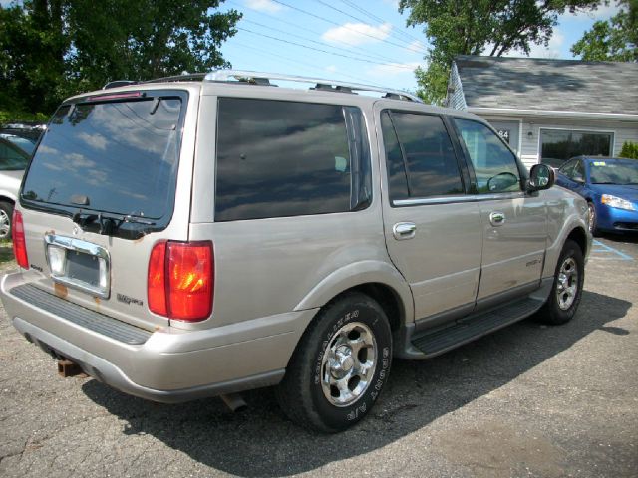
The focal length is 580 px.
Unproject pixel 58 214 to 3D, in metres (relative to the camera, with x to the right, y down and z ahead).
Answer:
(-1.40, -0.13, 3.14)

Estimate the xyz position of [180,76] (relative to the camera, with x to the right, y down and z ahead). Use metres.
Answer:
(-0.79, -0.93, 3.32)

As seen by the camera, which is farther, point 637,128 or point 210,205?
point 637,128

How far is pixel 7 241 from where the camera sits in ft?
28.5

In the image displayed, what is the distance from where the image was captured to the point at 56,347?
2.99m

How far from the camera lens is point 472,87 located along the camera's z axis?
760 inches

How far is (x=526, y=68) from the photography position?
21938 mm

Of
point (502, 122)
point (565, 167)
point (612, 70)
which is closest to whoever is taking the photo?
point (565, 167)

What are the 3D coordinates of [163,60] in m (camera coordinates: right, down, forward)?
(-6.66, -7.68, 25.05)

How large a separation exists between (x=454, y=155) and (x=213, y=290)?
222cm

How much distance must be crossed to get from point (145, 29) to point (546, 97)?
46.6 feet

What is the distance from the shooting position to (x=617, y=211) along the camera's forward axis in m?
10.6

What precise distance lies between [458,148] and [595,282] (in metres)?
4.29

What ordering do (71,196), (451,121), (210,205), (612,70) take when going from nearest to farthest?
(210,205), (71,196), (451,121), (612,70)

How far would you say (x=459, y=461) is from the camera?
3.05 m

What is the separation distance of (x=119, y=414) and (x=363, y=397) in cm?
147

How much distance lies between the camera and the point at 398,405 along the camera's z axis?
371 cm

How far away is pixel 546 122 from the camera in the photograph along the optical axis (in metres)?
18.3

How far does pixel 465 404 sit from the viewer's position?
147 inches

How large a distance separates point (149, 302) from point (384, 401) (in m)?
1.79

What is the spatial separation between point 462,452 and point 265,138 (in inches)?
77.4

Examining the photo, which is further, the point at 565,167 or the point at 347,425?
the point at 565,167

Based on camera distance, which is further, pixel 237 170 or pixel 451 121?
pixel 451 121
